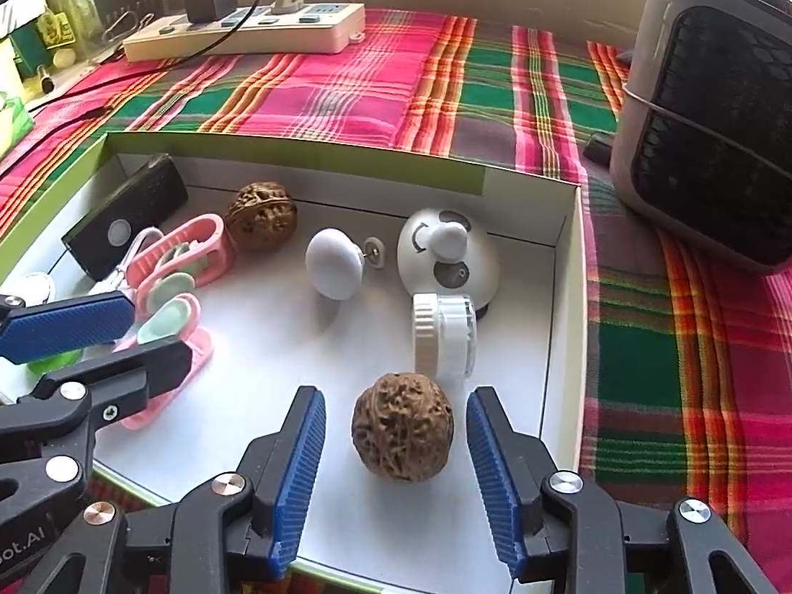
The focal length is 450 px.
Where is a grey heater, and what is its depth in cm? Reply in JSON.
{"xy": [747, 114], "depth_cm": 12.3}
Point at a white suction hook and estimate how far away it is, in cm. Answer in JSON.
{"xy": [445, 254], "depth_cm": 15.0}
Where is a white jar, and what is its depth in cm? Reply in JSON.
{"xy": [441, 334], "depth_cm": 12.6}
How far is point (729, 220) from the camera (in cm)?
15.4
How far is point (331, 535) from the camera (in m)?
0.11
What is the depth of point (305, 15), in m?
0.32
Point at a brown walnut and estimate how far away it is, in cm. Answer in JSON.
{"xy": [401, 435], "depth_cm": 10.9}
